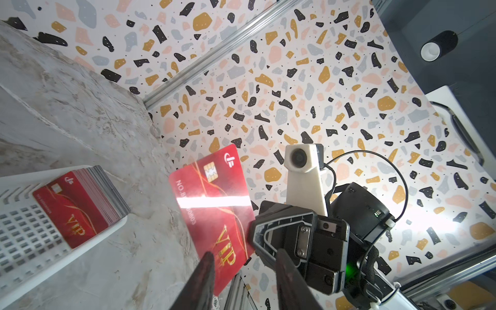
<question>How long is the red card at column 209, row 184 from one end to the other (inches)? No need to be exact. Just the number.</question>
<answer>3</answer>
<question>What's the actual width across the red card at column 209, row 184 (inches)? No need to be exact. Just the number.</question>
<answer>2</answer>
<question>What's the camera depth reading for the white logo at column 230, row 159 (inches)? No need to be exact. Just the number.</question>
<answer>5</answer>
